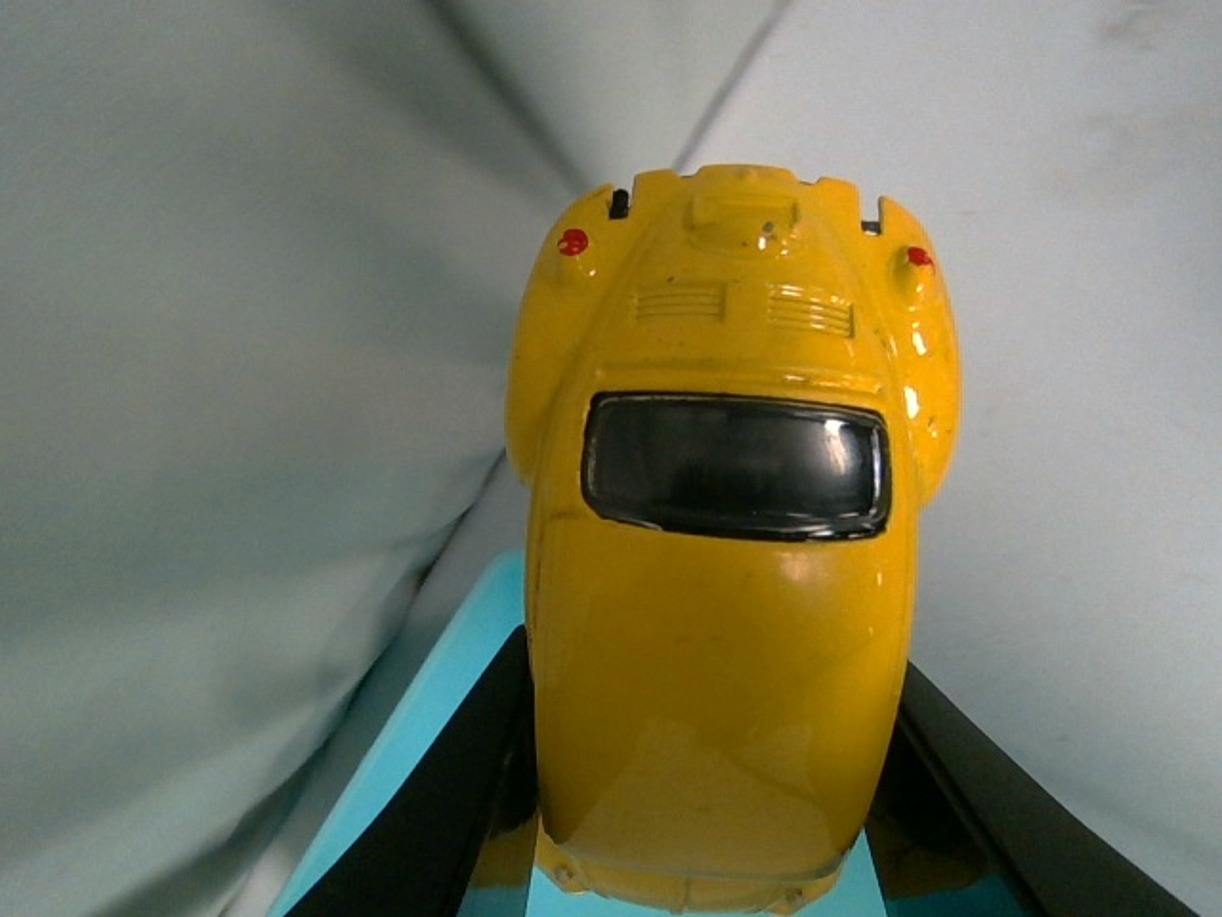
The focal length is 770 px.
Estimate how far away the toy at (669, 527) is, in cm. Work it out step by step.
Physical size ≈ 3.6 cm
Edge pixels: (532, 501), (916, 576)
Size in the image = √((916 - 532)² + (576 - 501)²) = 391 px
Depth = focal length · physical size / size in the image = 770 · 3.6 / 391 = 7.1 cm
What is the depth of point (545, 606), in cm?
7.1
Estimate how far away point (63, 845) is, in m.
0.184
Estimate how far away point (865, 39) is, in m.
0.327
